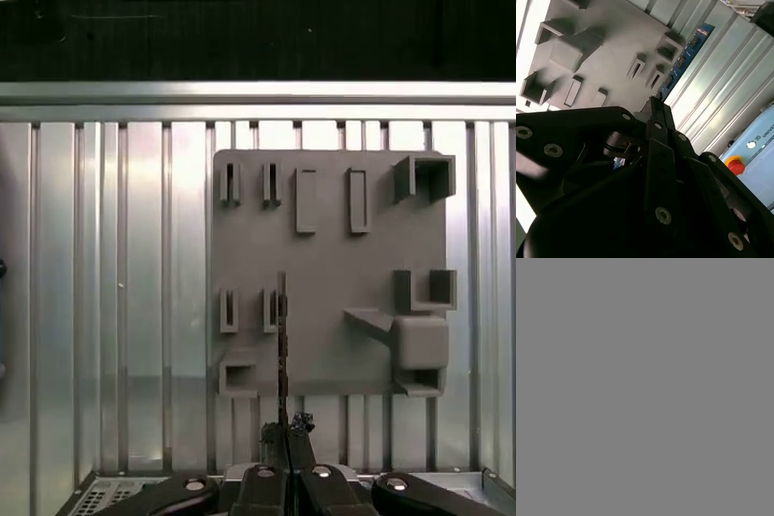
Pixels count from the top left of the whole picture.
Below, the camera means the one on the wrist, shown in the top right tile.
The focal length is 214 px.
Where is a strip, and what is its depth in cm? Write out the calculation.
Pixel: (686, 54)
Endpoints: (661, 95), (708, 24)
Span in pixels = √((708 − 661)² + (95 − 24)²) = 85 px
Actual span ≈ 6.2 cm
Depth = focal length × actual span / span in pixels = 214 × 6.2 / 85 = 15.6 cm
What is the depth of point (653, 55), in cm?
34.7
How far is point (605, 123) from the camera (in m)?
0.101
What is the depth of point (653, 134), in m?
0.112
